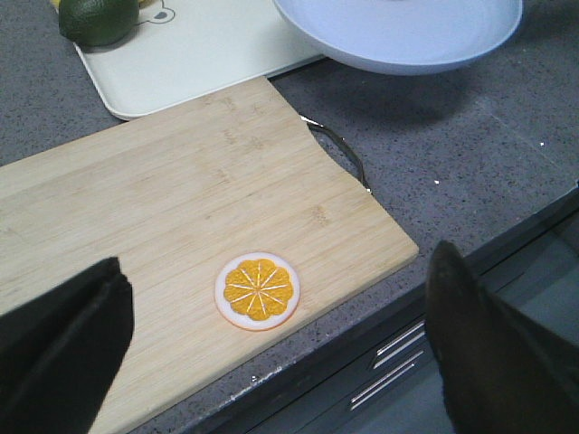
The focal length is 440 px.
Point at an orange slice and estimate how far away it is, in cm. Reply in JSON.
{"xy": [258, 284], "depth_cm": 30.6}
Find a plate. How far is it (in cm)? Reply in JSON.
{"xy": [384, 36], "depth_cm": 40.4}
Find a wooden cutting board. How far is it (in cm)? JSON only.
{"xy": [215, 178], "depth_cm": 36.7}
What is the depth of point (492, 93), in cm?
46.0
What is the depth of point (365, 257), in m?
0.326
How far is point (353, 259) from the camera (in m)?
0.324
